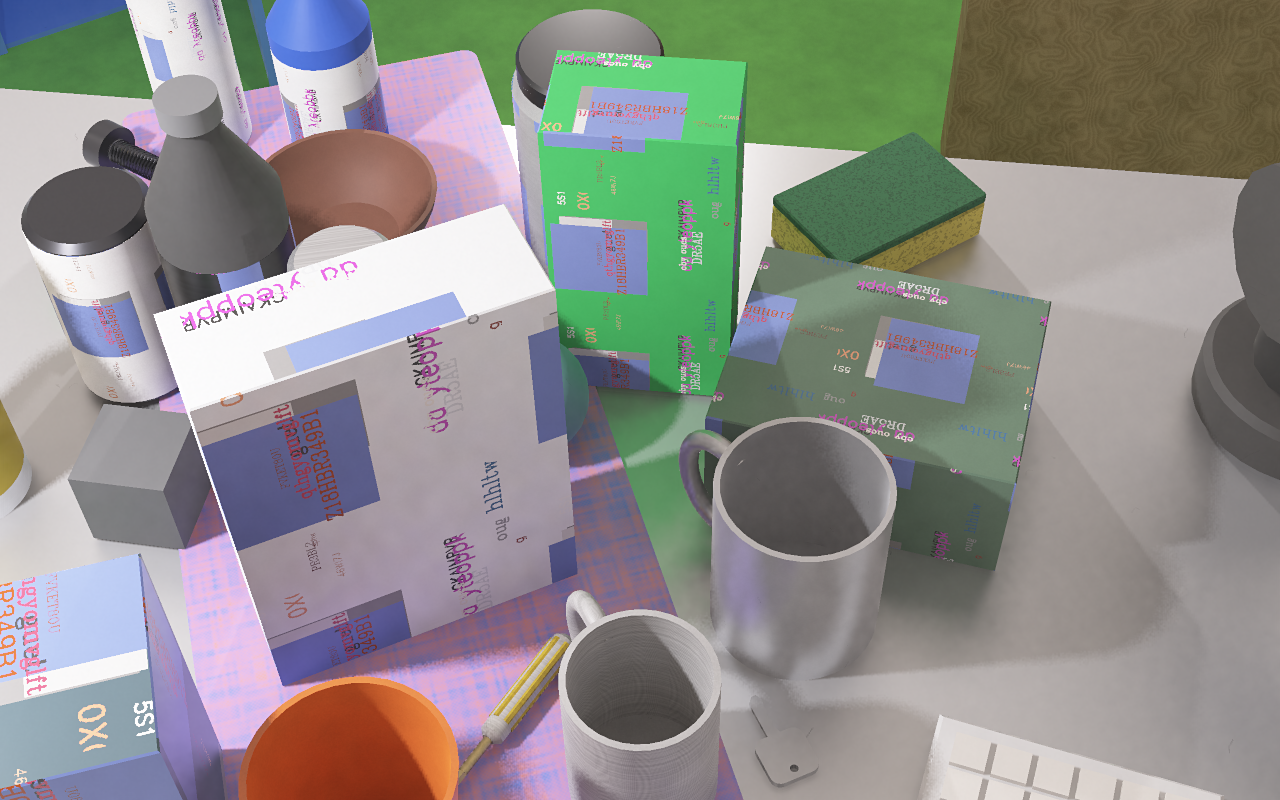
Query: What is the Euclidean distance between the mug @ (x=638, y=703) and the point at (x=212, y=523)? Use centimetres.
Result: Estimated: 25.2cm.
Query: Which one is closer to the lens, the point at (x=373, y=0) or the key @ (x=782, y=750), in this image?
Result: It looks like the key @ (x=782, y=750) is nearer.
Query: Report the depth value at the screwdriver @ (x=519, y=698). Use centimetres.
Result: I'd estimate 79.2cm.
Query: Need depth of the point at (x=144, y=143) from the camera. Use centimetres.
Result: I'd say 107.4cm.
